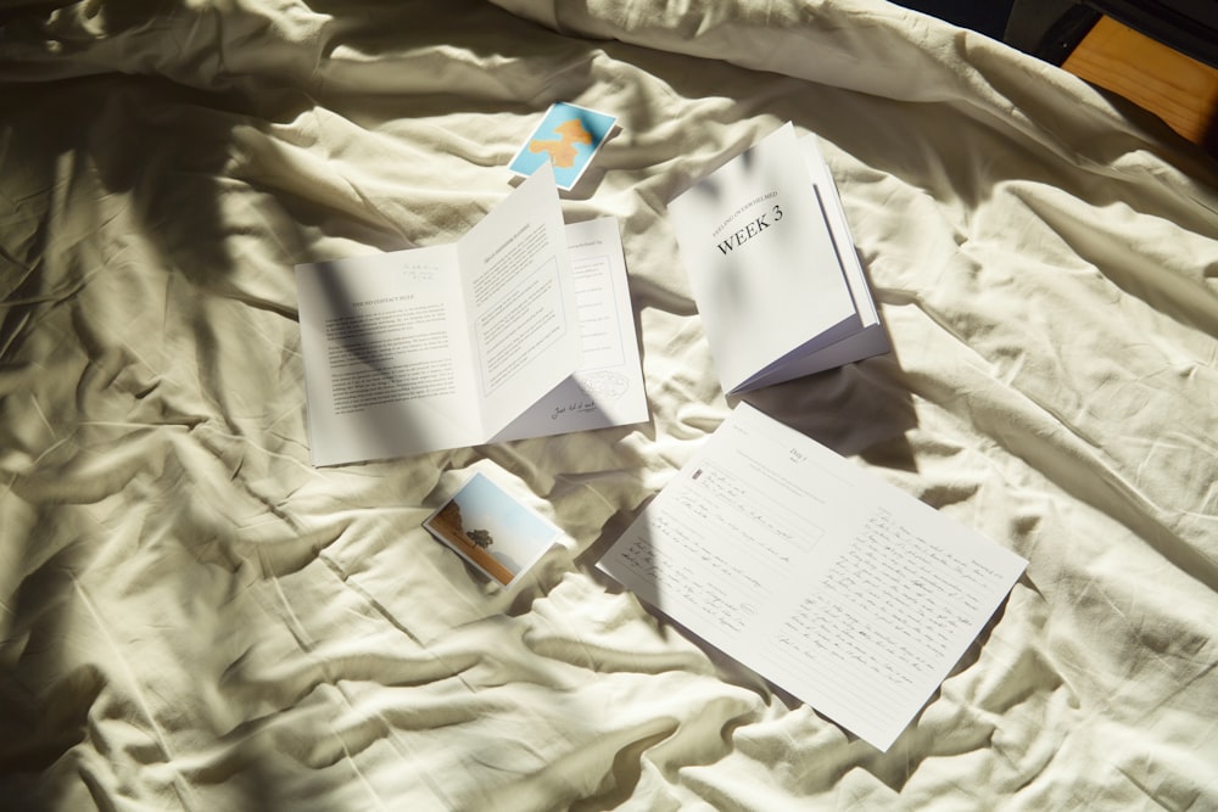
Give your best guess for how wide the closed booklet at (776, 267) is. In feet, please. 0.5 ft
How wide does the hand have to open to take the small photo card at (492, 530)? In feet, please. 0.2 ft
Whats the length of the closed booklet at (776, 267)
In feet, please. 0.7 ft
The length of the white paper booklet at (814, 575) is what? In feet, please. 1.0 ft
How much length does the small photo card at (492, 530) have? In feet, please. 0.3 ft
